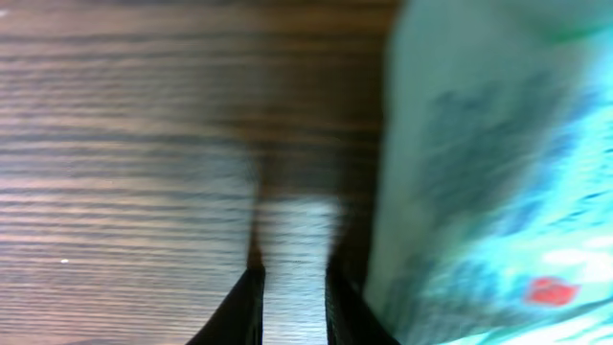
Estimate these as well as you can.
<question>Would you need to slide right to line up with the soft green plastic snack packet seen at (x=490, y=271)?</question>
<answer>yes</answer>
